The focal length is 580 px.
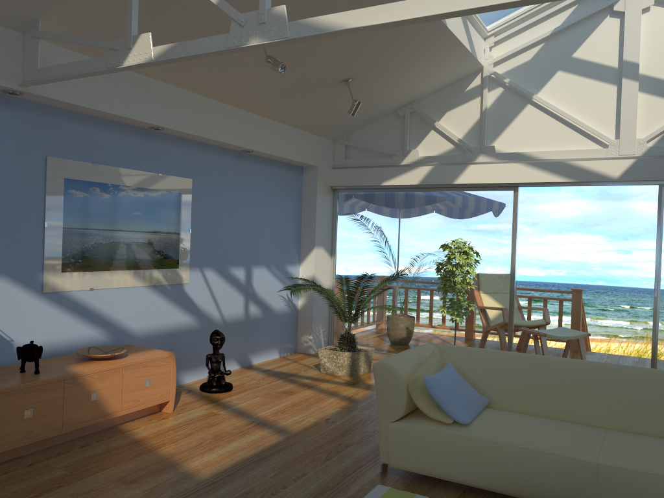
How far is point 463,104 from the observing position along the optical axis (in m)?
6.27

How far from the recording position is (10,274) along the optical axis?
12.3ft

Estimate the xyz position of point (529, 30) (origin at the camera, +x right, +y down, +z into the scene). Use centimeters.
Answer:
(204, -226, 594)

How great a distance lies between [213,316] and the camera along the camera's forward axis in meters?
5.51

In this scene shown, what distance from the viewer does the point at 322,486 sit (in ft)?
10.3

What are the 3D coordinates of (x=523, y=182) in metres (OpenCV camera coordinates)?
(1.95, -0.68, 5.86)

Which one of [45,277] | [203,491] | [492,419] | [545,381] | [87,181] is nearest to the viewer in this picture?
[203,491]

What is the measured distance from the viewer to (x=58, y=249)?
4.03m

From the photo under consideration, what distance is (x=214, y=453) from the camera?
11.7ft

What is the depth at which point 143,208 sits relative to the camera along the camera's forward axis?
4.69 meters

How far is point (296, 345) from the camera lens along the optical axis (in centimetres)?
683

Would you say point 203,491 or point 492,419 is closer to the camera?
point 203,491

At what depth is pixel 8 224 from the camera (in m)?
3.72

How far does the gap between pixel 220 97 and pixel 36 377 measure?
9.14 feet

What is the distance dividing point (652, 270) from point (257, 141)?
8.94m

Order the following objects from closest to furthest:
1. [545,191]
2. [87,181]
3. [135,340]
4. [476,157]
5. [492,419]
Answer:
[492,419]
[87,181]
[135,340]
[476,157]
[545,191]

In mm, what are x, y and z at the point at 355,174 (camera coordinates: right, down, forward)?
(280, -886, 6800)

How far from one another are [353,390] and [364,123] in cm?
316

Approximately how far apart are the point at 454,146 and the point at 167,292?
3423mm

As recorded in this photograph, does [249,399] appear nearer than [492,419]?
No

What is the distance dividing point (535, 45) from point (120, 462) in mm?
5359

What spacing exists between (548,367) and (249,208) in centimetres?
344

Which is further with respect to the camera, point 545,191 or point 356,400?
point 545,191
